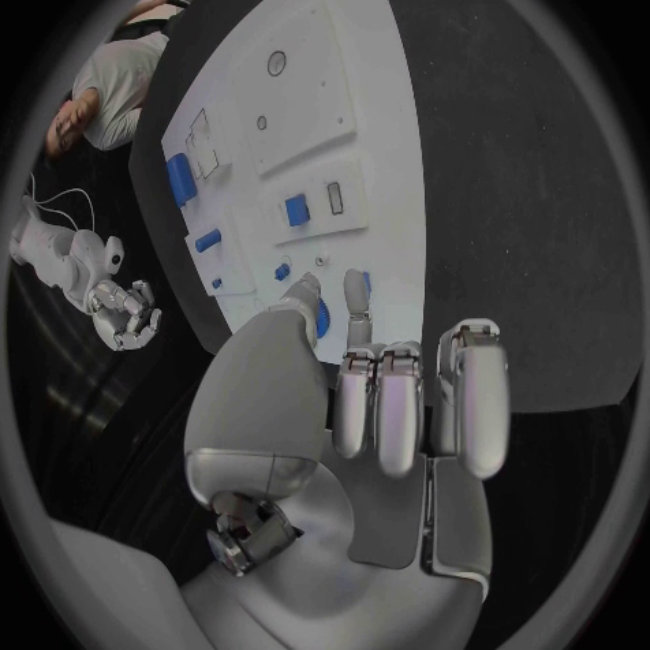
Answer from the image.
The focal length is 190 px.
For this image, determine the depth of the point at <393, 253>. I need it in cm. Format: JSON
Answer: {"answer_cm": 16}
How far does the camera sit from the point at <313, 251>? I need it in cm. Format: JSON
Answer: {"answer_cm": 20}
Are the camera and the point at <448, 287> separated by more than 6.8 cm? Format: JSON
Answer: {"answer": true}
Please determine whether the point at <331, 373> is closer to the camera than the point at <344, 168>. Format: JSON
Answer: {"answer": false}
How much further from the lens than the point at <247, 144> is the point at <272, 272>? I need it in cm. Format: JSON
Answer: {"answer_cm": 9}
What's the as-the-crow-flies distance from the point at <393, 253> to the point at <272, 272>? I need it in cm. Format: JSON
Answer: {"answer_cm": 16}
